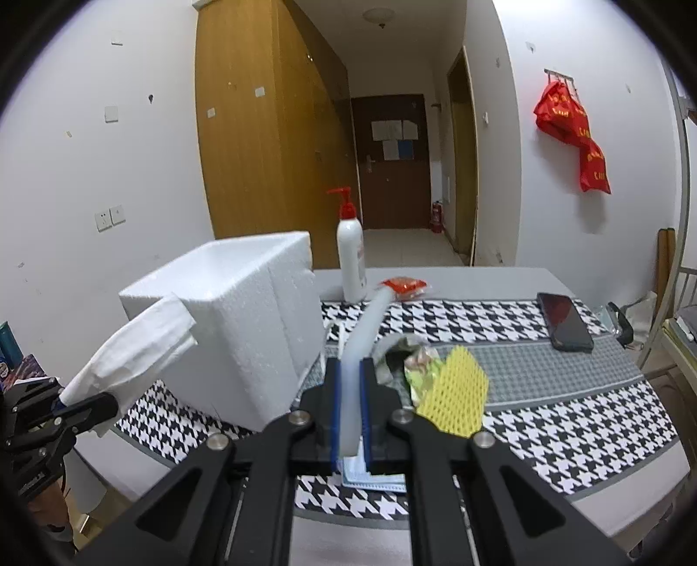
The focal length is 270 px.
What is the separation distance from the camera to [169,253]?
48.88 inches

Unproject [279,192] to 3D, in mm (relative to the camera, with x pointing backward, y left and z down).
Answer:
(-1432, 407, -601)

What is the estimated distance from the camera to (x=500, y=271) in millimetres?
541

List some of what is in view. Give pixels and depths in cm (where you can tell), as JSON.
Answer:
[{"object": "yellow foam net", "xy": [453, 402]}, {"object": "table", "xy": [610, 440]}, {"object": "small red packet", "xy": [404, 285], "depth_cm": 47.3}, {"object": "thin white foam strip", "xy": [366, 335], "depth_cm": 13.9}, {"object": "dark phone", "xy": [564, 320], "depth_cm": 33.4}, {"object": "grey cloth", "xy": [392, 348]}]

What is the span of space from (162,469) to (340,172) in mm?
2972

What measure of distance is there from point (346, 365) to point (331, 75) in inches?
125.96

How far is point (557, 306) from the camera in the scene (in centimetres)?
37.0

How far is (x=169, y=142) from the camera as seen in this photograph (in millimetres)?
1090

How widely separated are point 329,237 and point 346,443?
2.307 m

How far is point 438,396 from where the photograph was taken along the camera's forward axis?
0.724 feet

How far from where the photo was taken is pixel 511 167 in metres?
1.138

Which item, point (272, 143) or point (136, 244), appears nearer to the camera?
point (136, 244)

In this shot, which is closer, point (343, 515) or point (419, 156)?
point (343, 515)

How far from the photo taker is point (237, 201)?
59.02 inches

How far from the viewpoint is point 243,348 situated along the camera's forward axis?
0.653 ft

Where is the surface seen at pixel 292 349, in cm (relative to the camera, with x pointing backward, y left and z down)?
(-28.1, 6.2, 5.8)

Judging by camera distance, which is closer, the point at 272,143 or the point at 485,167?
the point at 272,143

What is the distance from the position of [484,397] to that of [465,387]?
3.2 centimetres
